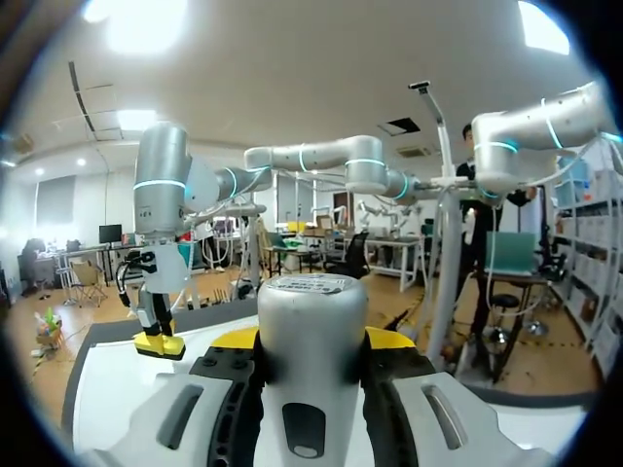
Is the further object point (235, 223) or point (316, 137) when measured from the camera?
point (235, 223)

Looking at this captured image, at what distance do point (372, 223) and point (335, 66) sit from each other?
3.070 metres

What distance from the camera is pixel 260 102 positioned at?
2.209 metres

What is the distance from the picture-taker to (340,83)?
1.853m

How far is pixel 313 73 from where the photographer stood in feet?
5.485

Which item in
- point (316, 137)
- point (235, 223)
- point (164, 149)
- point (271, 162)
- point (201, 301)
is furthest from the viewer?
point (235, 223)

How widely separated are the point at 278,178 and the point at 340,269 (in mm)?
3443

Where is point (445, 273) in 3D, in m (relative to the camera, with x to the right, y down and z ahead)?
(0.600, 0.154, 0.819)

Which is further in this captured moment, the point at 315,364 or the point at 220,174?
the point at 220,174

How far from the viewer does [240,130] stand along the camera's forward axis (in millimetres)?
3004

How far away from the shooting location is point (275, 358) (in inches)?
2.96

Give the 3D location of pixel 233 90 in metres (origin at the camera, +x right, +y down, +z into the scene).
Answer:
(-1.006, -1.810, 1.845)

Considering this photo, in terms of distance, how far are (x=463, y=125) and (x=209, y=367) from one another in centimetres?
372.9

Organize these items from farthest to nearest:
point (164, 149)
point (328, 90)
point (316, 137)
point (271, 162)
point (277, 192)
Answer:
point (277, 192)
point (316, 137)
point (328, 90)
point (271, 162)
point (164, 149)

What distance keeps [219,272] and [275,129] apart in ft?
9.832

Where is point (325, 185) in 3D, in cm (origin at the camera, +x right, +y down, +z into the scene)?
(23.0, -142.8, 515.8)

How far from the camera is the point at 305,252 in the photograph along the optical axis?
2226 mm

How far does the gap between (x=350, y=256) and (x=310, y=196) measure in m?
3.149

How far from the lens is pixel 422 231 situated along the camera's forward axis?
4.303 m

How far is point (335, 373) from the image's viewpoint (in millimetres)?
72

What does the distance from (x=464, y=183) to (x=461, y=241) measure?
0.962 feet

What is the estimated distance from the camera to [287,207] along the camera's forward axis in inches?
200.23

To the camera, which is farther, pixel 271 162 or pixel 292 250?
pixel 292 250
